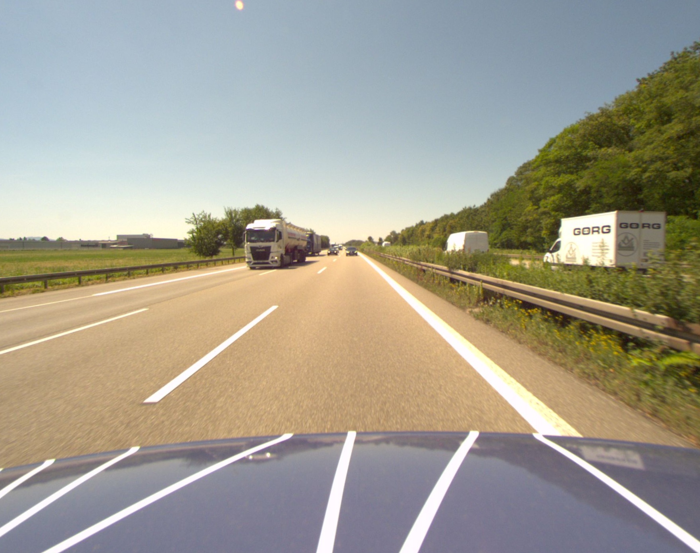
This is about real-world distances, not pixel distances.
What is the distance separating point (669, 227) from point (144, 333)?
17465 millimetres

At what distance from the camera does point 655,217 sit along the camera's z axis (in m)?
13.9

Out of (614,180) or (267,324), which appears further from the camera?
(614,180)

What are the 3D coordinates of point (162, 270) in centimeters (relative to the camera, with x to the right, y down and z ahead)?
(-1491, -54, 2886)

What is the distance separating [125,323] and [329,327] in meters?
4.99

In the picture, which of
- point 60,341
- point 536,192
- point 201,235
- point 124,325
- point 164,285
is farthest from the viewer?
point 536,192

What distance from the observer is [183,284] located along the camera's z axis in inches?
694

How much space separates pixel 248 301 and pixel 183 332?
164 inches

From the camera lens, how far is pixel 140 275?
84.5 feet

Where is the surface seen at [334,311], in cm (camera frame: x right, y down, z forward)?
(-41, 86, 931)

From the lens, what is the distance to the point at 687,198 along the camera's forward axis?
112 feet

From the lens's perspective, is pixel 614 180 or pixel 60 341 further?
pixel 614 180

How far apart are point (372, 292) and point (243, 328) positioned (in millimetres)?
5953

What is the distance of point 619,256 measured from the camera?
52.3 ft

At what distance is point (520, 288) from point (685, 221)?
11.5m

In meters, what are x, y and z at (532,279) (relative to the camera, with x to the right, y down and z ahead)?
(4.01, 0.04, 7.95)

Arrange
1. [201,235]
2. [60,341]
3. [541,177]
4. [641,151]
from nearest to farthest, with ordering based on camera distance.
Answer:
[60,341]
[641,151]
[201,235]
[541,177]

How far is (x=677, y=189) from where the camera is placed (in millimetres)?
36562

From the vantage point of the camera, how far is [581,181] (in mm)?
45480

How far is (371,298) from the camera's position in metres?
11.3

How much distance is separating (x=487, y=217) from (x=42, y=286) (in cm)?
7525

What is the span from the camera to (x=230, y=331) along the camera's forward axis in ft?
24.3

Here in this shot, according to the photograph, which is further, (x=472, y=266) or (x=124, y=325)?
(x=472, y=266)
